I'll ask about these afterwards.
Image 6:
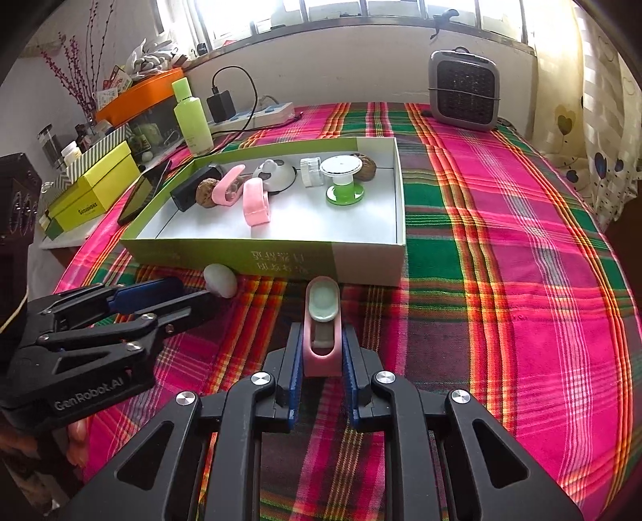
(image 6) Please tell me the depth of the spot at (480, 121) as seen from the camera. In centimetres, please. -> 27cm.
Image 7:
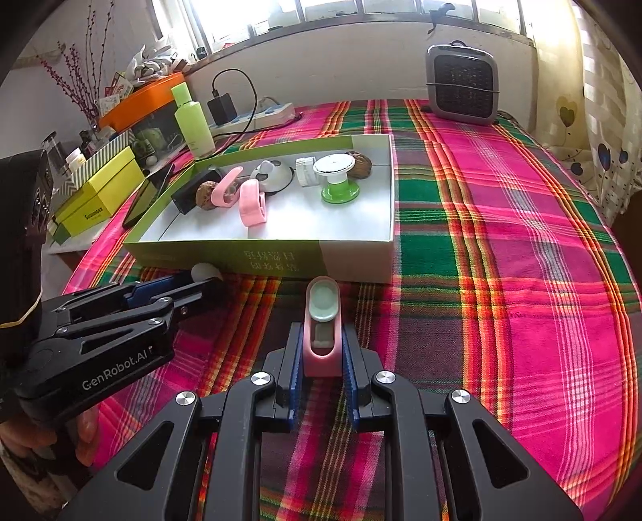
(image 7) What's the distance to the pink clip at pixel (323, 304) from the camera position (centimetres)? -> Looks like 12cm.
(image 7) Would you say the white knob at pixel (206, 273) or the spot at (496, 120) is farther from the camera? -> The spot at (496, 120) sits farther back.
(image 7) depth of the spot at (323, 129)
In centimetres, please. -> Looks like 34cm.
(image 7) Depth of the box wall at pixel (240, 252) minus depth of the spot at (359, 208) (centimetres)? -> Looks like -4cm.
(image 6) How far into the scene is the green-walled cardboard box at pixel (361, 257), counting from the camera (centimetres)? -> Roughly 13cm from the viewpoint.
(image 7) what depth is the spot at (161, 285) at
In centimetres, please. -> About 15cm.
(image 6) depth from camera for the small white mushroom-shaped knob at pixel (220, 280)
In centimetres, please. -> Looks like 14cm.
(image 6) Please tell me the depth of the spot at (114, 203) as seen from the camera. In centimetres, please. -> Roughly 36cm.
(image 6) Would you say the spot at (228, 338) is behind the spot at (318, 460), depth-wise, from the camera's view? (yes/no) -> Yes.
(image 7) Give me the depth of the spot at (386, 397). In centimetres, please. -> I'd say 7cm.
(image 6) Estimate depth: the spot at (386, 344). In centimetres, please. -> Around 12cm.
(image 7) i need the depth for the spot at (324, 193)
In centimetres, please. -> The depth is 21cm.
